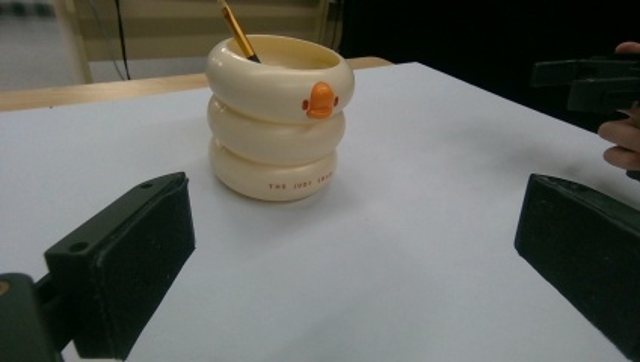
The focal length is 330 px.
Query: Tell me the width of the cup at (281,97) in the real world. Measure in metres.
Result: 0.098 metres.
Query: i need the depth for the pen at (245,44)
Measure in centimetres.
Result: 23.1 centimetres.
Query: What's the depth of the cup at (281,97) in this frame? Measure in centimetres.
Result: 19.6 centimetres.
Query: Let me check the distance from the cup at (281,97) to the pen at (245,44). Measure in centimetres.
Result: 6.6 centimetres.
